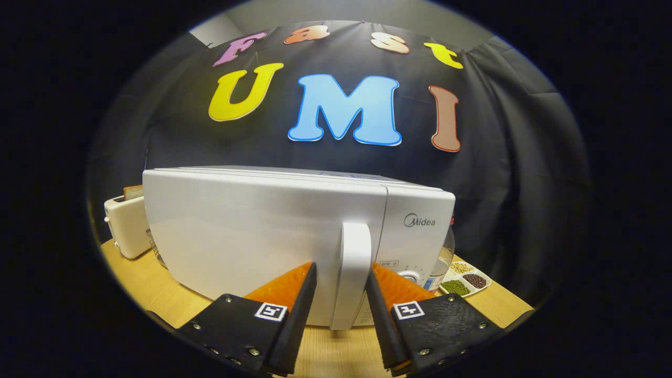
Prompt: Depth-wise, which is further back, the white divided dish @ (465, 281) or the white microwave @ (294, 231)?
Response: The farther one is the white divided dish.

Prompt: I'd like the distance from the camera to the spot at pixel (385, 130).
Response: Depth: 18.5 inches.

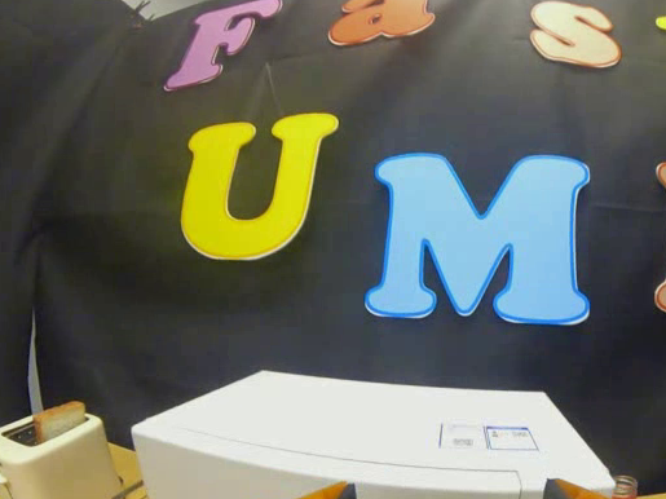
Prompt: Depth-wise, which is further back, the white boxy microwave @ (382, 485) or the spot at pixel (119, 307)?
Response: The farther one is the spot at pixel (119, 307).

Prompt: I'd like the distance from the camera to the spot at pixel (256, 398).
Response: Depth: 17.9 inches.

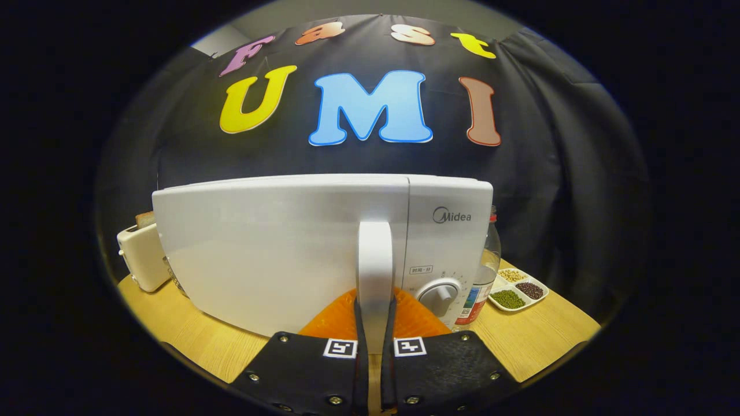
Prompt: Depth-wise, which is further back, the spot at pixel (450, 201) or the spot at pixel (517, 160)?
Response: The farther one is the spot at pixel (517, 160).

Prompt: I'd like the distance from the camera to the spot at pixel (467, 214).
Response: Depth: 5.1 inches.

